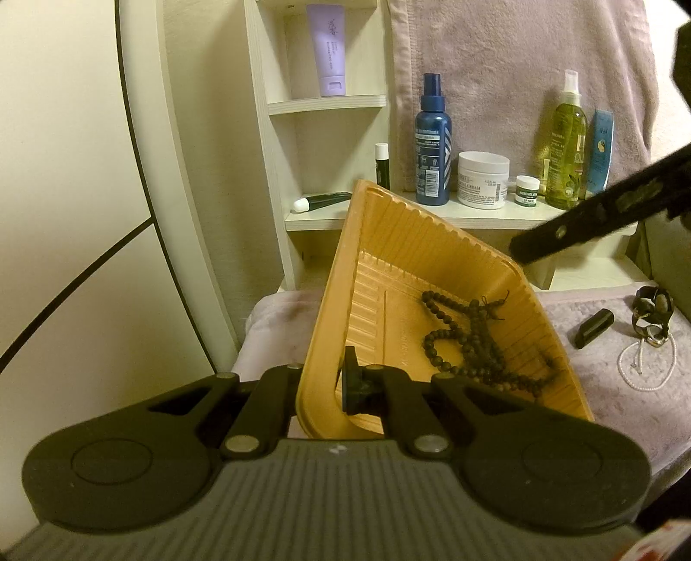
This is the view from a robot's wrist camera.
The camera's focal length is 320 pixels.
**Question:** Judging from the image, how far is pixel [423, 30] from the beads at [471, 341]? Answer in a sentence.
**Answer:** It's about 13.6 in.

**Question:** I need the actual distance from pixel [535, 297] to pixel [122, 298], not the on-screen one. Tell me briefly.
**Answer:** About 19.4 in, straight-line.

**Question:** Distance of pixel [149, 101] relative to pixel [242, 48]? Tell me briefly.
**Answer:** Close to 5.7 in.

